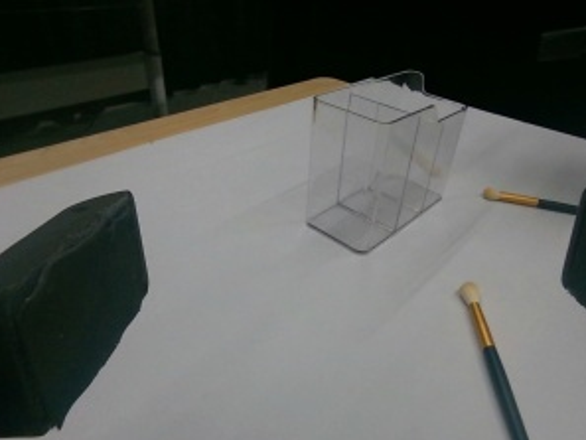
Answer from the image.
Operator: Depth of the surface at (145, 397) from the viewer, in cm?
Robot: Approx. 21.2 cm
Operator: Depth-wise, the organizer or the surface at (221, 375): which comes first?
Robot: The surface at (221, 375)
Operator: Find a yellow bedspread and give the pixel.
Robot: Not in view
